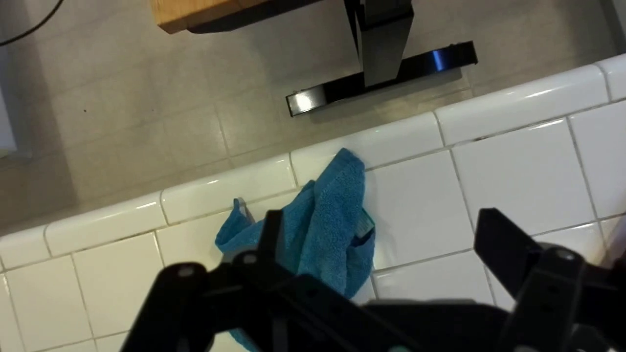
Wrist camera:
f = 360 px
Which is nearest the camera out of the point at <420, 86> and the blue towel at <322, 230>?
The blue towel at <322, 230>.
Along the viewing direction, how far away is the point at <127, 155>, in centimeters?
150.4cm.
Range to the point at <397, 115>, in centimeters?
130.9cm.
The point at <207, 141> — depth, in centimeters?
144.4cm.
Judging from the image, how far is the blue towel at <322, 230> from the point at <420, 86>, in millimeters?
1089mm.
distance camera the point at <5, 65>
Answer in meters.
1.580m.
